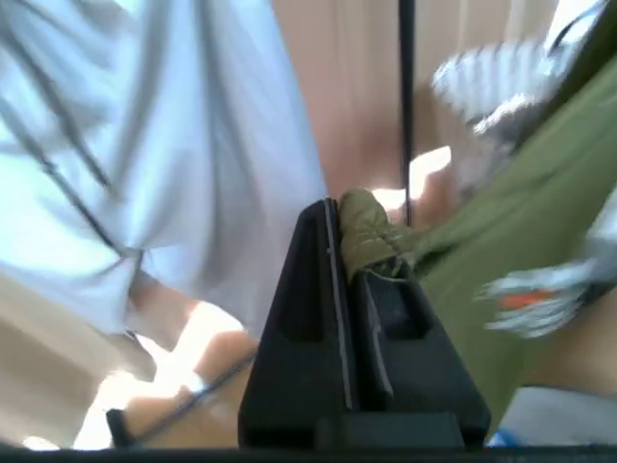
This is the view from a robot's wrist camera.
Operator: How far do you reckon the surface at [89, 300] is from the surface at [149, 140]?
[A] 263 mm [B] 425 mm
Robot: [A] 263 mm
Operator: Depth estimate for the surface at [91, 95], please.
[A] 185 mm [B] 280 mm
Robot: [B] 280 mm
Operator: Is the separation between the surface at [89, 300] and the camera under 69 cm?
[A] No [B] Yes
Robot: [B] Yes
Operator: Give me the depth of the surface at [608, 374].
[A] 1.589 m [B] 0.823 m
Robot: [B] 0.823 m
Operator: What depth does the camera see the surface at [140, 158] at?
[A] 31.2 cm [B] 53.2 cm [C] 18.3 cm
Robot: [A] 31.2 cm
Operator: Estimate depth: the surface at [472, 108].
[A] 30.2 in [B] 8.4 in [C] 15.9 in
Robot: [A] 30.2 in
